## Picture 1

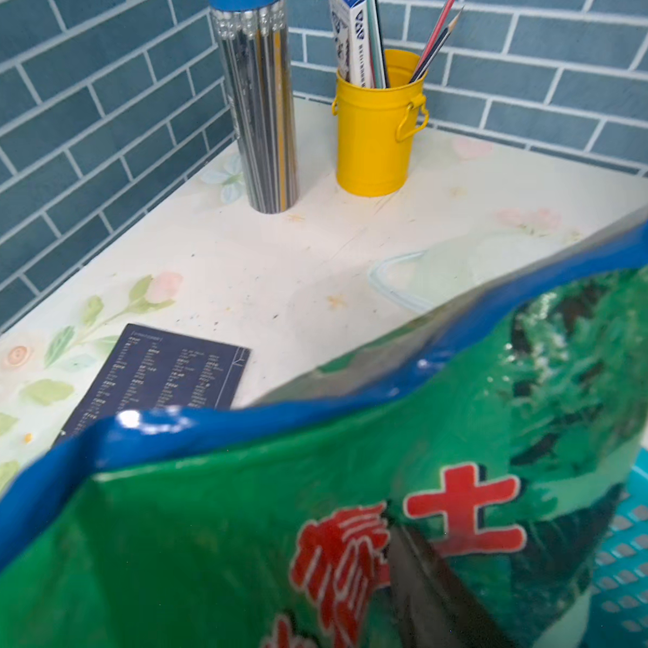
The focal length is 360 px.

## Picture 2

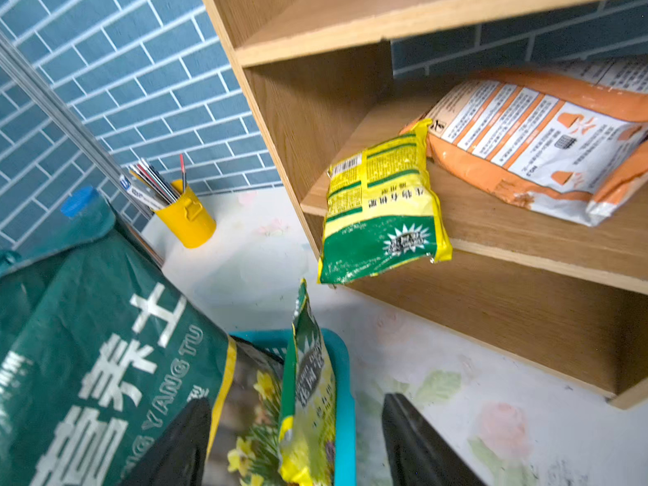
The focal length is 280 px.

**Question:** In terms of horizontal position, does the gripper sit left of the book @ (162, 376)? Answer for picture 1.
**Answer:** no

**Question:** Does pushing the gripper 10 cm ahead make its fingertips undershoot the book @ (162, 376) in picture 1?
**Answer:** yes

